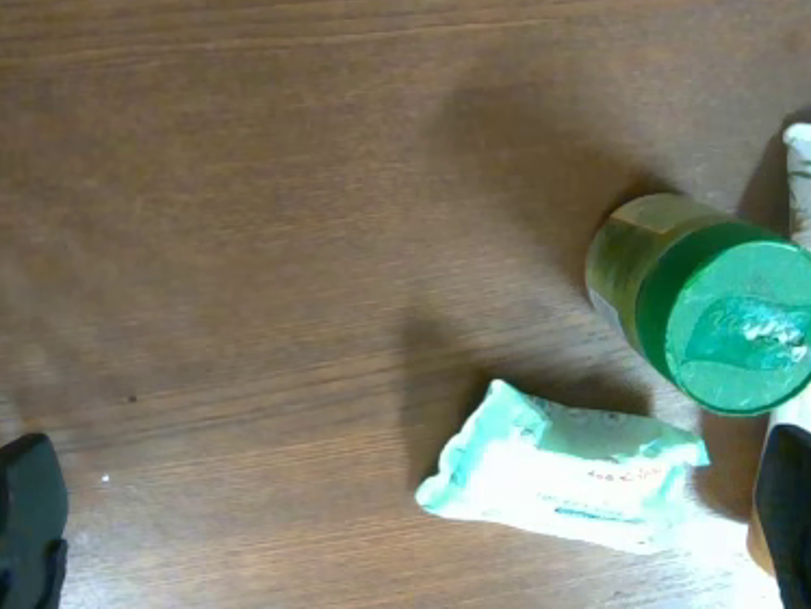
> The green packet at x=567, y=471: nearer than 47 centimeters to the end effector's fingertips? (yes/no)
yes
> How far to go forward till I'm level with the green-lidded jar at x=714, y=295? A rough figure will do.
About 13 centimeters along the axis.
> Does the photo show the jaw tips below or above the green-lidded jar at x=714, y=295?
In the photo, the jaw tips are below the green-lidded jar at x=714, y=295.
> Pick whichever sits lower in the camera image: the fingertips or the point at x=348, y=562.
The point at x=348, y=562 is lower in the camera image.
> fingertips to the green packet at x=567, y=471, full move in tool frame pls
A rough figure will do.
Measured from the fingertips in the tool frame, the green packet at x=567, y=471 lies 6 centimeters to the right, 16 centimeters down and 15 centimeters forward.
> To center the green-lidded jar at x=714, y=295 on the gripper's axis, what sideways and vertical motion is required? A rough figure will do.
Move 10 centimeters to the right and 6 centimeters down.
